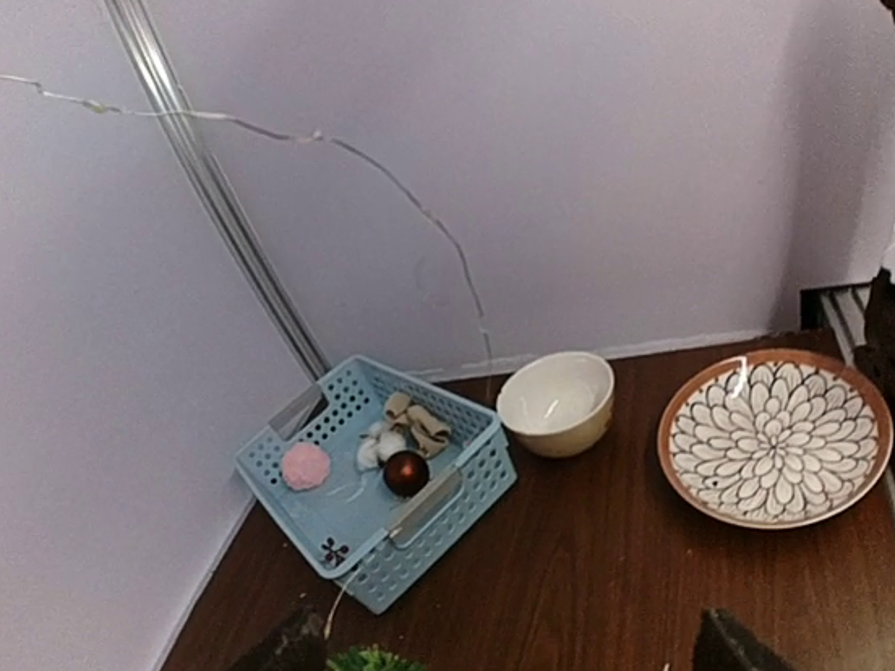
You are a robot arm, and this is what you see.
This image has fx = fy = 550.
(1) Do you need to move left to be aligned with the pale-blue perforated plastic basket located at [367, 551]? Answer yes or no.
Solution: Yes.
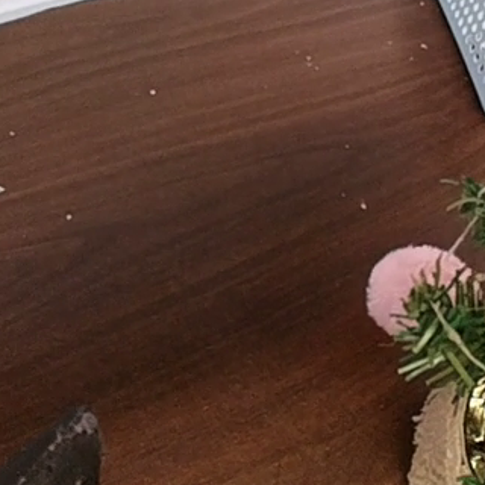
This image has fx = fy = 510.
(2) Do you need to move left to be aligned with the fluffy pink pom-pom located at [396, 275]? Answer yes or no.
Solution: No.
